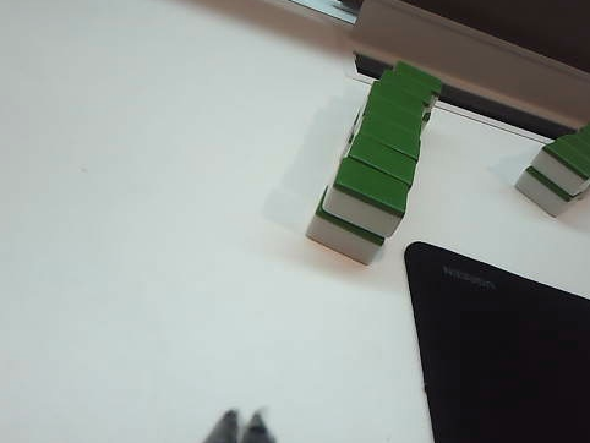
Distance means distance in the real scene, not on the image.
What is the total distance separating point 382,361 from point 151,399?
0.117 meters

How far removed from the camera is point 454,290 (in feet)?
1.114

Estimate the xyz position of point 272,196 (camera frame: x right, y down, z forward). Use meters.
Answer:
(-0.014, -0.016, 0.351)

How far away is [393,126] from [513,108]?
13.20 inches

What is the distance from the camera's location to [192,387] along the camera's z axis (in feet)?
0.760

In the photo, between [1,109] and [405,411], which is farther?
[1,109]

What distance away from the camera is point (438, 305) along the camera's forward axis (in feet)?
1.062

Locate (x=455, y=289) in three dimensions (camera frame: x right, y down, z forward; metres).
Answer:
(0.098, 0.042, 0.341)

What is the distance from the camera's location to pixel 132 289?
0.258 meters

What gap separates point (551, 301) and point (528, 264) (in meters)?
0.038

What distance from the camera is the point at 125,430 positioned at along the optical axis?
0.683 ft

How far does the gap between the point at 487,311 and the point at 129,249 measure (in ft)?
0.694

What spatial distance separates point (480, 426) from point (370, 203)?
124mm

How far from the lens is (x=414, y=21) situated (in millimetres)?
618

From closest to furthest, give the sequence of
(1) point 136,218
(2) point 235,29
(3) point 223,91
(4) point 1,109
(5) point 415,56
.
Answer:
1. (1) point 136,218
2. (4) point 1,109
3. (3) point 223,91
4. (2) point 235,29
5. (5) point 415,56

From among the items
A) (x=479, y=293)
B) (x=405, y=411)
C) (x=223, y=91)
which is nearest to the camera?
(x=405, y=411)

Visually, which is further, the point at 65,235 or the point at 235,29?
the point at 235,29

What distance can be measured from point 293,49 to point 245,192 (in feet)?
0.828

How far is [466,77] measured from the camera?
0.660m

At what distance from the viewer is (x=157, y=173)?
0.327 meters

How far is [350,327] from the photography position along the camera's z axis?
0.290 meters

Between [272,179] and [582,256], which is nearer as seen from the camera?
[272,179]

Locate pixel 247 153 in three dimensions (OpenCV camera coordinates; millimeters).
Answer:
(-32, -46, 378)
